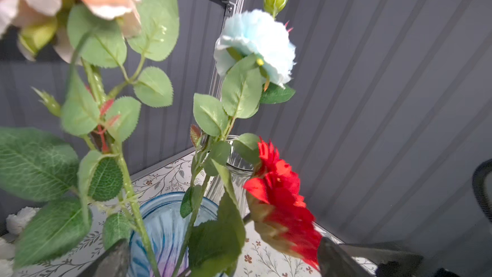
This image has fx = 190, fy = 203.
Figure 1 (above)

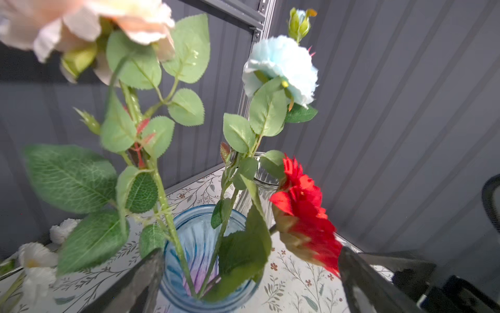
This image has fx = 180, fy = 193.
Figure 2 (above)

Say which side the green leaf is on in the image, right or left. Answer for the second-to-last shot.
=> left
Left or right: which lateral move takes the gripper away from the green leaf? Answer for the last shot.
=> right
